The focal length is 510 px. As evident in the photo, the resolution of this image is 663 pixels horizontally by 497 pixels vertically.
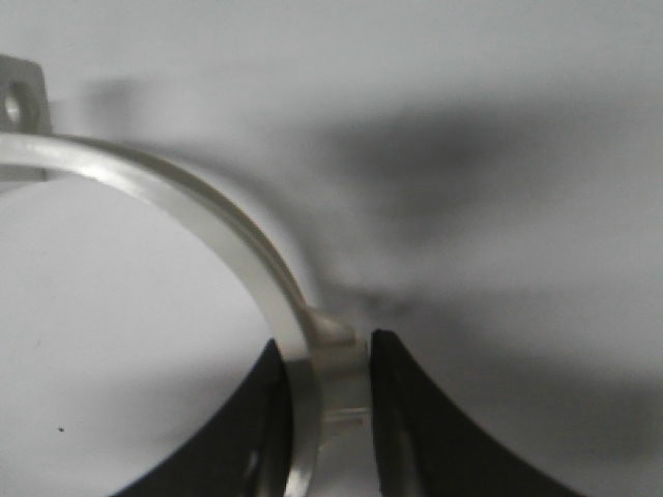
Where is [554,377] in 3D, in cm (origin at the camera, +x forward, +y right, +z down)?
(13.8, 6.1, 3.8)

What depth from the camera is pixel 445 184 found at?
0.441ft

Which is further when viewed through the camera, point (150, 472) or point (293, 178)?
point (293, 178)

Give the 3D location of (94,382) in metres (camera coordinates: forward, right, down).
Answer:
(0.143, -0.065, 0.041)

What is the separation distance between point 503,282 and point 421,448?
76mm

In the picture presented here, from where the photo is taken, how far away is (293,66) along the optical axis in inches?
5.24

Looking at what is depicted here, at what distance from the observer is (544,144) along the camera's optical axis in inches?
5.22

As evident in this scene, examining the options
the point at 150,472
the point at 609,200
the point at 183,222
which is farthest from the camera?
the point at 609,200

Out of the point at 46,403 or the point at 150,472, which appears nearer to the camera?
the point at 150,472

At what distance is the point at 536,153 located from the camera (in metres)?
0.133

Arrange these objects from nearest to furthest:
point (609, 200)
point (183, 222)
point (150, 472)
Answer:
point (150, 472) < point (183, 222) < point (609, 200)

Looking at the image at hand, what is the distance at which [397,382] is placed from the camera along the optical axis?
0.288 ft

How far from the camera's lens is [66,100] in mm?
135

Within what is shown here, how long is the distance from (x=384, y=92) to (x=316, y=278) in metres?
0.052

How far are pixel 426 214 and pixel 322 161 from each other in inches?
1.22

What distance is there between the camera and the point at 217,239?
0.316 ft

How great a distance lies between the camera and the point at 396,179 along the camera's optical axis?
13.5cm

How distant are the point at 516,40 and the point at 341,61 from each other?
0.045m

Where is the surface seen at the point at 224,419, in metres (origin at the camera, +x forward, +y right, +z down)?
(0.080, -0.016, 0.029)

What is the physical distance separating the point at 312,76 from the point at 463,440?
9.6 centimetres

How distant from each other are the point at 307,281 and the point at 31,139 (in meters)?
0.072

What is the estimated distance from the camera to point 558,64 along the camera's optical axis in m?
0.131
